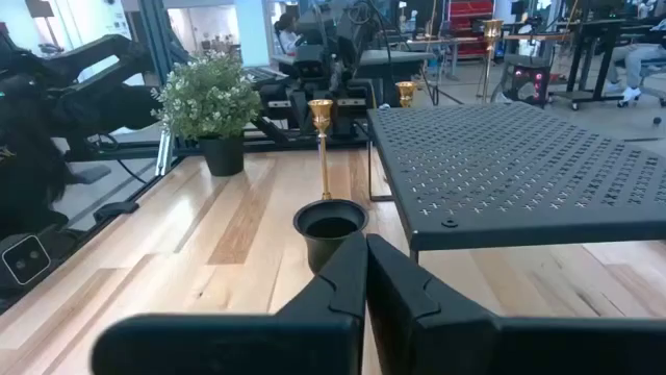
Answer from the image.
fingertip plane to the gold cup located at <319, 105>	0.337 m.
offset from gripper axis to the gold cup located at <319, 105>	Left by 0.028 m / up by 0.005 m.
